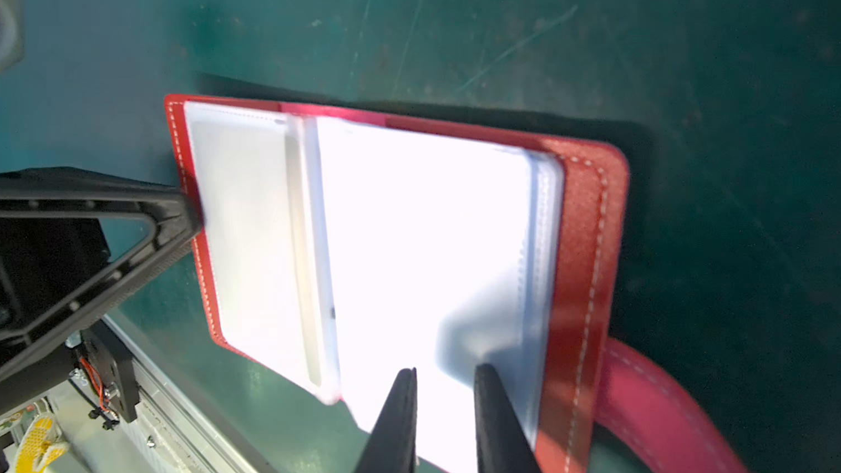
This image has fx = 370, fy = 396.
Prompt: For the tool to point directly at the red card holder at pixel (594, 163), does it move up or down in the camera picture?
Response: up

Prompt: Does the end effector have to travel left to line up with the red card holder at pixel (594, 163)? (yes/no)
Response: no

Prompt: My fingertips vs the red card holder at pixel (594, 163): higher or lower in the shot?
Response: lower

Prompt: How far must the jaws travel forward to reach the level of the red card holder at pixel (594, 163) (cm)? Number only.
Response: 0.6

